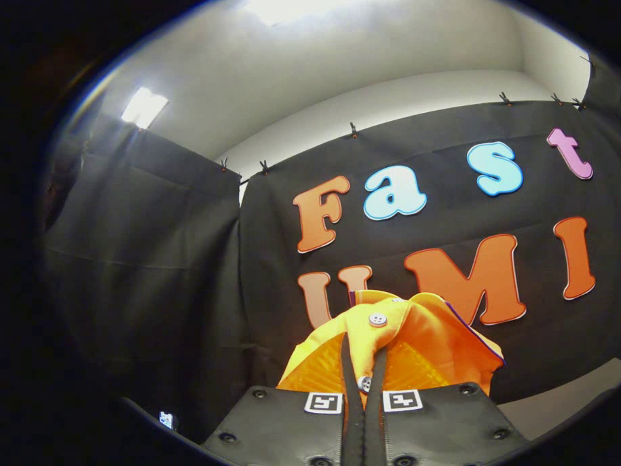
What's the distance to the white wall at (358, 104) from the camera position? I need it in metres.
1.639
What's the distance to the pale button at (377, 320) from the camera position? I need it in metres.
0.120
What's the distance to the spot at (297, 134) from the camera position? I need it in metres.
1.896
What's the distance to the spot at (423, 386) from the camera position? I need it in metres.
0.061
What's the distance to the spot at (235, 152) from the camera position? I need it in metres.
2.575
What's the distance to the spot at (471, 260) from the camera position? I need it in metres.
0.552
